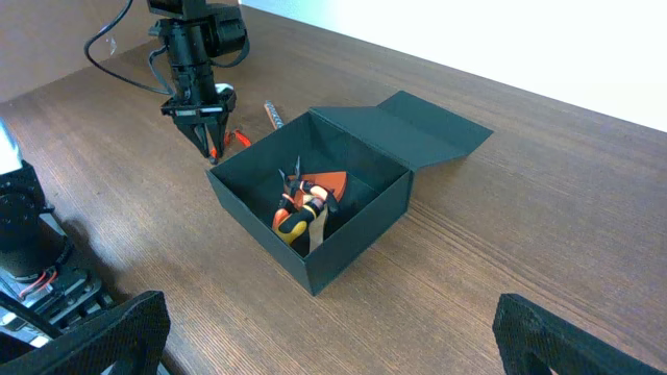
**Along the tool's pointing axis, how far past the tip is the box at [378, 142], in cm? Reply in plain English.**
The gripper's remaining advance to be level with the box at [378, 142] is 38.0 cm.

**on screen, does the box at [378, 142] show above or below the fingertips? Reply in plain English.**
In the shot, the box at [378, 142] is above the fingertips.

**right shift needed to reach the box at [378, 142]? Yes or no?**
yes

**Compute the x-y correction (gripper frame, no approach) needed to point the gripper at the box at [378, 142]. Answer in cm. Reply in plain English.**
To center the box at [378, 142] on the tool axis, the gripper moves 6.4 cm to the right and 6.8 cm down.

